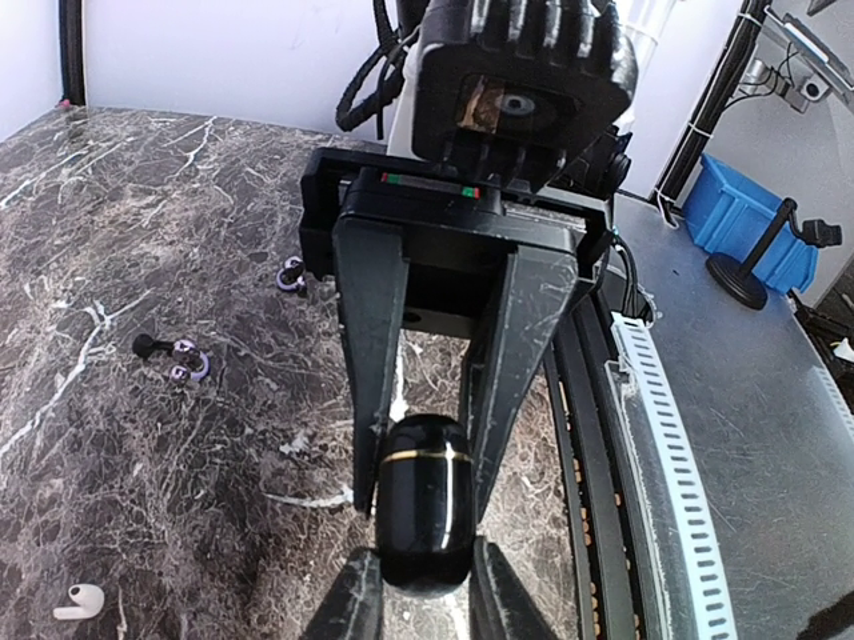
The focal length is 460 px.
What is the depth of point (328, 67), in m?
0.573
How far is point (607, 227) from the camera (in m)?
0.138
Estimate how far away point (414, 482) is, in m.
0.091
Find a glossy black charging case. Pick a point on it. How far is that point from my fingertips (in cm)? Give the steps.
Where the fingertips would meet: at (426, 564), depth ≈ 9.2 cm
Glossy black charging case: at (424, 500), depth ≈ 8.8 cm
Ahead = object depth - fingertip depth = 8.8 - 9.2 = -0.4 cm
Right of the fingertips ≈ -0.1 cm
Down from the fingertips ≈ -1.8 cm
Distance = √(ahead² + right² + down²) = √((-0.4)² + (-0.1)² + (-1.8)²) = 1.8 cm
